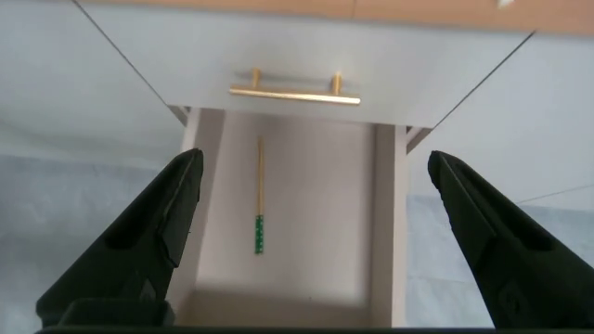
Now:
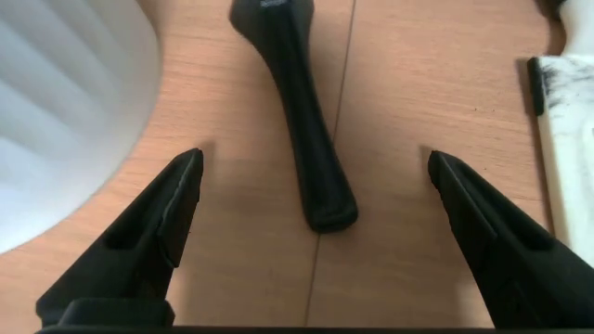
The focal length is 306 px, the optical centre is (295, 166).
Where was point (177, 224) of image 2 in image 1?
on the gripper
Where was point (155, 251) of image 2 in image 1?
on the gripper
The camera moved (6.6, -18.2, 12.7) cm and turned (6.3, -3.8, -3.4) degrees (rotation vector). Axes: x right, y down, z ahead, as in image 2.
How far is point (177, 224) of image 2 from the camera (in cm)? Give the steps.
Same point in image 1: it moves with the camera, so can't triangulate
Depth ≈ 9.8 cm
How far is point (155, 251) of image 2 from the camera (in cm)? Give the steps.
Same point in image 1: it moves with the camera, so can't triangulate
Depth ≈ 8.2 cm
